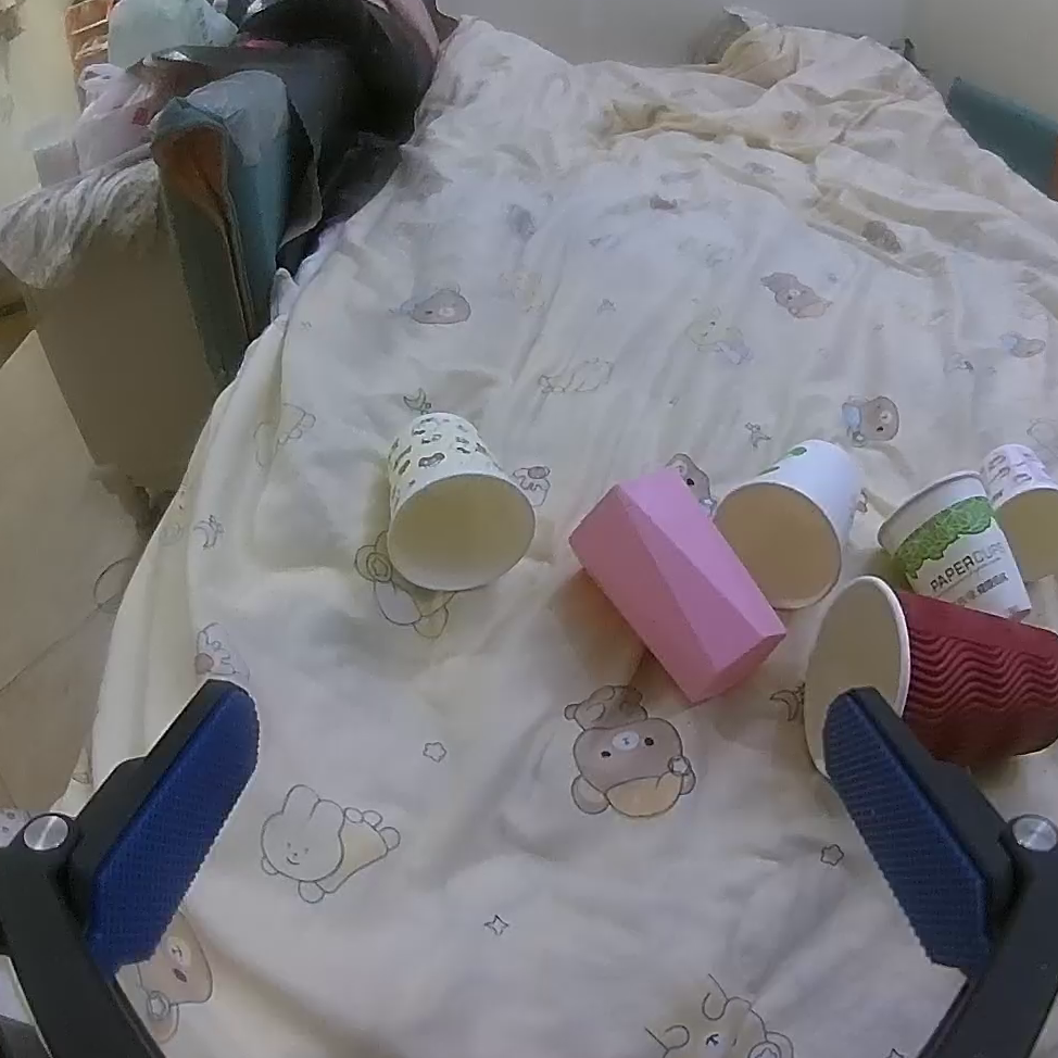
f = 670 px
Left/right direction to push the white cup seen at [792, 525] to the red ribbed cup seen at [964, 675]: right.
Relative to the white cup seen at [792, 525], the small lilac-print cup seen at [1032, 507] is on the right in the image.
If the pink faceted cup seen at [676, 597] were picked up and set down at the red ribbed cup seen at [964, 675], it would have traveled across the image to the right.
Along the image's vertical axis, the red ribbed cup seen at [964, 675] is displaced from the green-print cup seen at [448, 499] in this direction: down.
